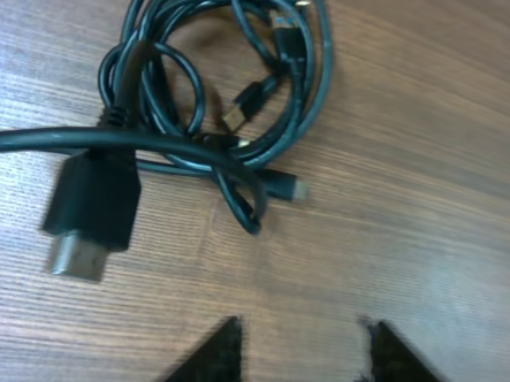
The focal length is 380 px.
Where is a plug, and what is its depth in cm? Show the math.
Position in the image: (92, 212)
Opposite edges: (77, 277), (102, 151)
Size in pixels = √((102 - 77)² + (277 - 151)²) = 128 px
True size ≈ 3.4 cm
Depth = focal length × true size / size in pixels = 380 × 3.4 / 128 = 10.1 cm
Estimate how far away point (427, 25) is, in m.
0.275
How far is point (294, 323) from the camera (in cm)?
24.1
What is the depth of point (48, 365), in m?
0.198
